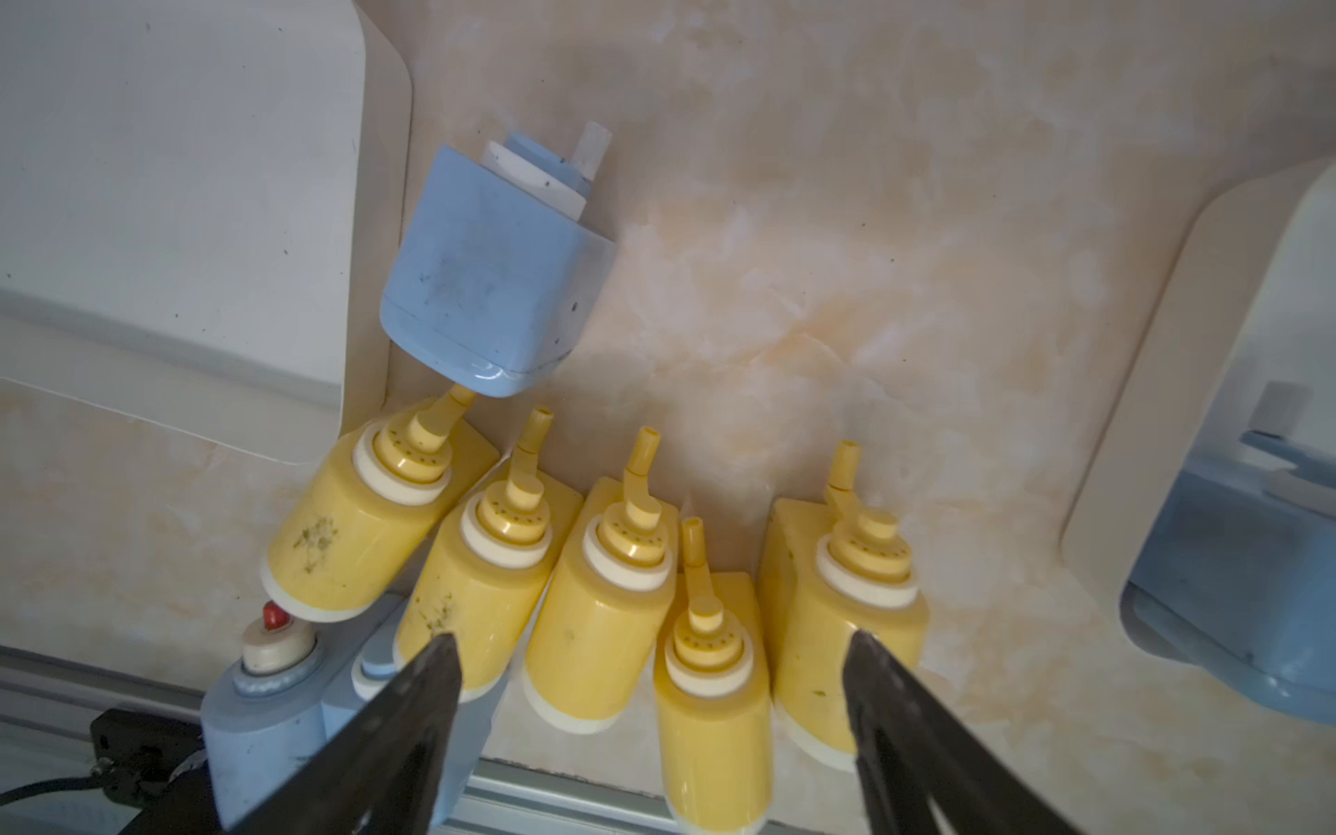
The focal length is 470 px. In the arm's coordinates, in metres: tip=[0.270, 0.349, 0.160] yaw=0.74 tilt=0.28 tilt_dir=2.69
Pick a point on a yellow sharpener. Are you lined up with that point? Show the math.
Yellow sharpener: at (401, 467)
Spot straight below the gripper: (685, 446)
Gap right in the image ~ -0.102 m
Gap up in the image ~ 0.012 m (measured parallel to the ground, though from here the point appears below the landing spot)
Image right, in the arm's axes = (cos(yaw), sin(yaw)) = (cos(0.74), sin(0.74)) = (0.738, 0.674)
Image up, in the arm's axes = (-sin(yaw), cos(yaw)) = (-0.674, 0.738)
Move = gap right * image right + gap up * image up = -0.102 * (0.738, 0.674) + 0.012 * (-0.674, 0.738) = (-0.083, -0.060) m
New position = tip + move = (0.270, 0.349) + (-0.083, -0.060) = (0.187, 0.289) m
Length of the move = sqrt((-0.083)**2 + (-0.060)**2) = 0.102 m
Lined up (within 0.02 m)? 0.102 >= 0.02, so no
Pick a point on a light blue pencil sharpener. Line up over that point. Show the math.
Light blue pencil sharpener: at (498, 273)
Spot straight below the gripper: (685, 446)
Gap right in the image ~ -0.057 m
Gap up in the image ~ 0.075 m
Image right, in the arm's axes = (cos(yaw), sin(yaw)) = (cos(0.74), sin(0.74)) = (0.738, 0.674)
Image up, in the arm's axes = (-sin(yaw), cos(yaw)) = (-0.674, 0.738)
Move = gap right * image right + gap up * image up = -0.057 * (0.738, 0.674) + 0.075 * (-0.674, 0.738) = (-0.093, 0.017) m
New position = tip + move = (0.270, 0.349) + (-0.093, 0.017) = (0.177, 0.366) m
Length of the move = sqrt((-0.093)**2 + 0.017**2) = 0.095 m
Lined up already (within 0.02 m)? 0.095 >= 0.02, so no
